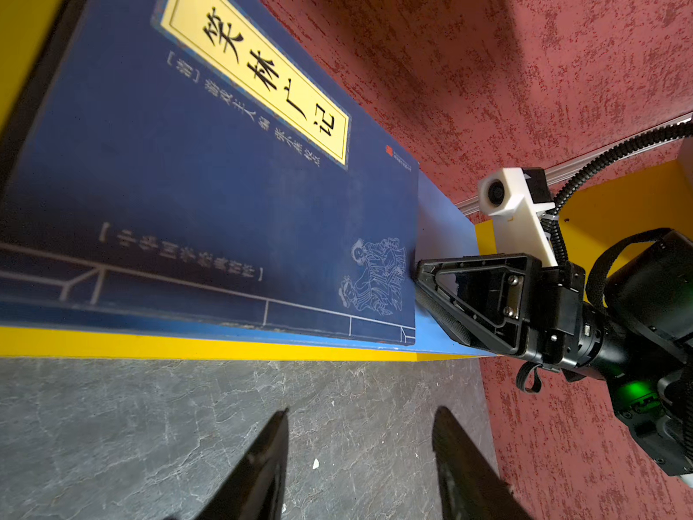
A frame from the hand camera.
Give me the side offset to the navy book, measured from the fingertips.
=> left by 5.9 cm
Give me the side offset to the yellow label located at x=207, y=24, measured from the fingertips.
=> left by 6.1 cm
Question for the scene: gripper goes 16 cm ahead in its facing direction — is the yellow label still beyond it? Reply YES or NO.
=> NO
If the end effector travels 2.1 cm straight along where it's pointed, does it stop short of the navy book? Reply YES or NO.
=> YES
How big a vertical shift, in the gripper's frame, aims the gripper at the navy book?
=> up by 6.2 cm
